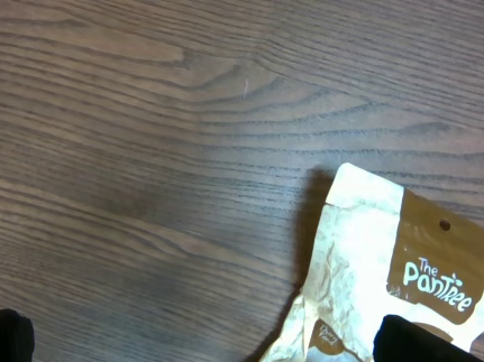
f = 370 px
Input: From the camera's point of view, which way should the gripper move to reach the packet at (408, 262), right or left?
Output: right
Input: To push the packet at (408, 262) off the nearer of the photo's left and right edges, which side of it do I poke, left or right?
Output: left
